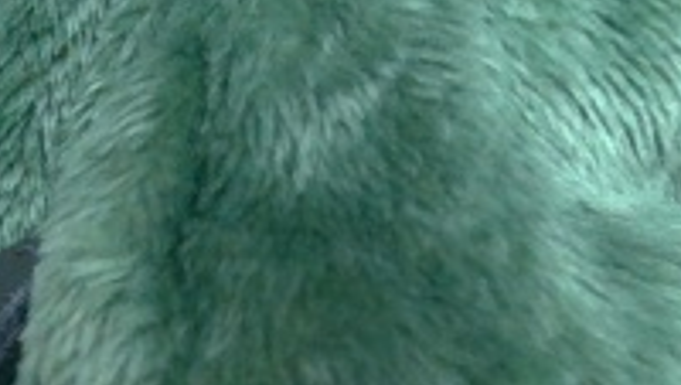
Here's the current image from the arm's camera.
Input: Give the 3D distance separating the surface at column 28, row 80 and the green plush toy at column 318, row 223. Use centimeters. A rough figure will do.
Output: roughly 4 cm
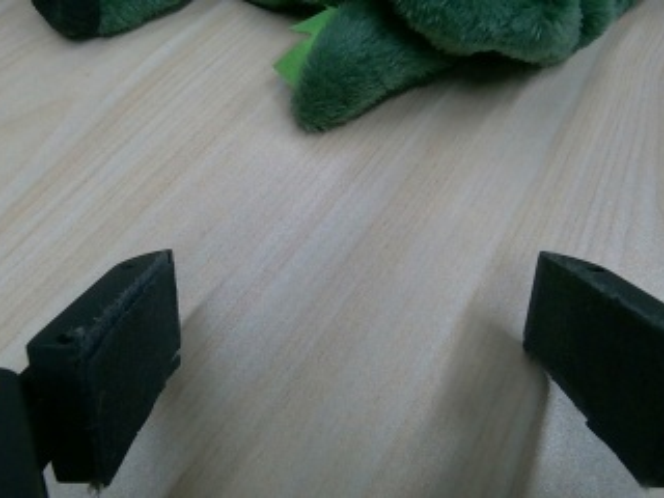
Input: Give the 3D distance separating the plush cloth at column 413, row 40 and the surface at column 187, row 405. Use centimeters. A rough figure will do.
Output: roughly 11 cm
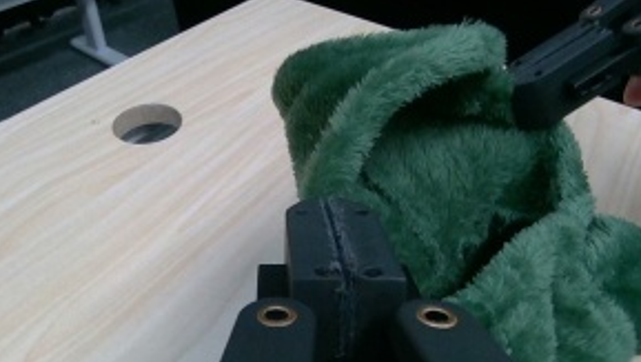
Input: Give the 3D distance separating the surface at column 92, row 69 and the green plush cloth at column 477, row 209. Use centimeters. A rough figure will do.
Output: roughly 171 cm
